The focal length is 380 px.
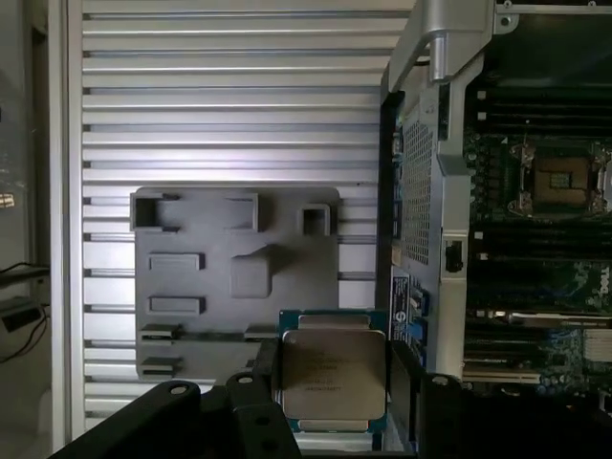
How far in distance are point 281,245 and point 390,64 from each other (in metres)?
0.202

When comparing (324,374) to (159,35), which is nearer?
(324,374)

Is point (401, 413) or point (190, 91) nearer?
point (401, 413)

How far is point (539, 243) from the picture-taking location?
0.373m

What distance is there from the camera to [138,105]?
402mm

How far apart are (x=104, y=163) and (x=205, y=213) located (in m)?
0.126

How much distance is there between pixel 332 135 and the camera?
39.5cm

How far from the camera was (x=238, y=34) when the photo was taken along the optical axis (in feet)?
1.295

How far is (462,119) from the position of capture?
0.242 metres

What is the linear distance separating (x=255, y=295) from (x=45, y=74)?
1.431 m

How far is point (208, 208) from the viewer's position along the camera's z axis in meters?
0.396

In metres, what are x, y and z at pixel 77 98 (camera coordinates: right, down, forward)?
(-0.246, -0.146, 0.403)

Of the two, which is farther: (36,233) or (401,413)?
(36,233)

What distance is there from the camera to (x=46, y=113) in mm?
1256

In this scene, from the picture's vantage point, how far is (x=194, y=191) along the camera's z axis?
0.397 m

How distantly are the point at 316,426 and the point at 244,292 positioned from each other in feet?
0.442

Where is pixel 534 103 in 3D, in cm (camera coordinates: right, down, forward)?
(22.8, -13.0, 37.1)
